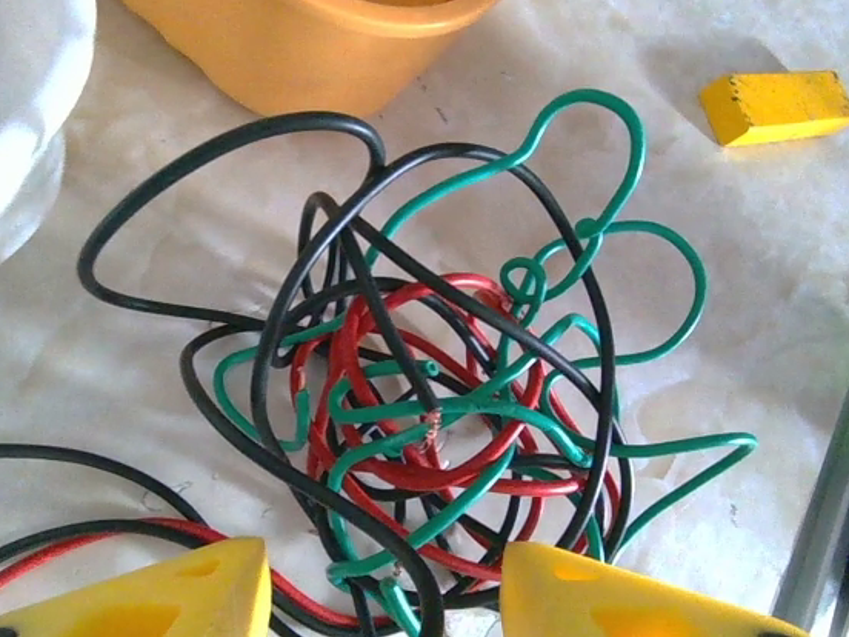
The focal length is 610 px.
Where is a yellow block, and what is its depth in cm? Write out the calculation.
Position in the image: (779, 103)
Opposite edges: (773, 73), (783, 140)
Span in the image = √((783 - 773)² + (140 - 73)²) = 68 px
True span ≈ 3.2 cm
Distance = focal length · true span / span in the image = 610 · 3.2 / 68 = 28.7 cm
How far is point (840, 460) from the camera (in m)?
0.26
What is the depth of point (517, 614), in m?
0.09
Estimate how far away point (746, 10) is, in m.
0.32
